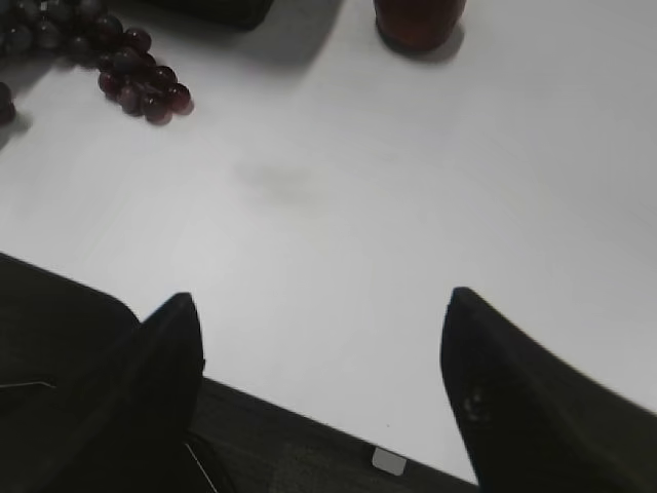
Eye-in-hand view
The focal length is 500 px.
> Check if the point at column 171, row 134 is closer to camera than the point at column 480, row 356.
nope
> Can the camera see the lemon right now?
nope
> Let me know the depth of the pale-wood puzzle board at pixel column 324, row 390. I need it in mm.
not found
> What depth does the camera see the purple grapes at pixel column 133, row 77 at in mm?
329
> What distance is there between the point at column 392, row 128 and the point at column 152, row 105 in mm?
156
